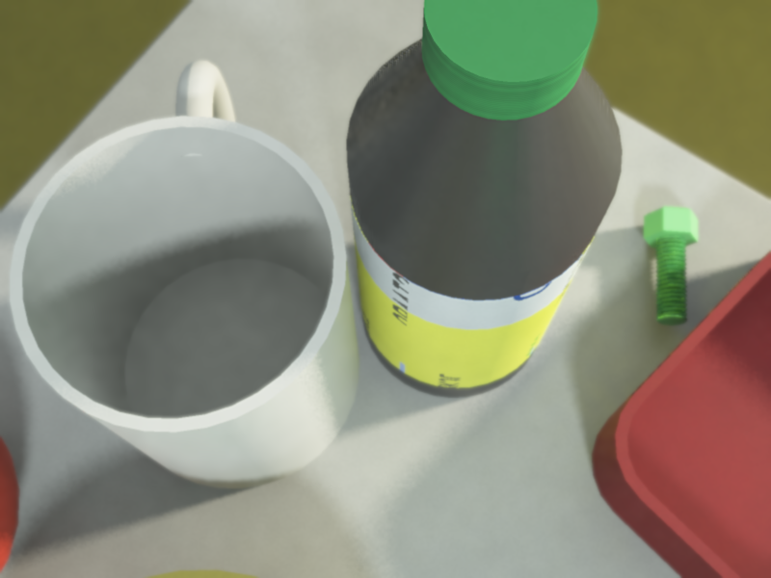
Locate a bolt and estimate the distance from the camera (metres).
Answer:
(671, 259), 0.319 metres

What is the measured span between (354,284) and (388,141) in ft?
0.445

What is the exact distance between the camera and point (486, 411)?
0.314 m

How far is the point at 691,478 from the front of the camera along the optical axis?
11.96 inches

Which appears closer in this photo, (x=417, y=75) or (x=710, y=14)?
(x=417, y=75)

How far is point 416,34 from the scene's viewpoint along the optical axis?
1.186 ft

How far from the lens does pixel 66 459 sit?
31.0 centimetres

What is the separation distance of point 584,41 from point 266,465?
0.537ft

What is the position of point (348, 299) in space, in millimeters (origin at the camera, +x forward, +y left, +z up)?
(243, 9, -3)

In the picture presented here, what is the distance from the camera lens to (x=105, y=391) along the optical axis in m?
0.281

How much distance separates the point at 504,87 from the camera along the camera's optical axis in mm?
163

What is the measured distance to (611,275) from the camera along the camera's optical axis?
32.9cm

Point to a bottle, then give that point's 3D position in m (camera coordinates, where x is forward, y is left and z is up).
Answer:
(477, 188), at (0.189, -0.018, 0.020)

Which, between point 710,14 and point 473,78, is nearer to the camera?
point 473,78

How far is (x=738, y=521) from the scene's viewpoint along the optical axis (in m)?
0.299

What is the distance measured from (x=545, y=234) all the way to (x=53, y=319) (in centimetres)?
12.9

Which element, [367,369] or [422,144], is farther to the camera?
[367,369]

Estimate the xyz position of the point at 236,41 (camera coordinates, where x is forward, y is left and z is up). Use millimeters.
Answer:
(361, 56, 93)

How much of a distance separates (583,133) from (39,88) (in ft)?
4.189
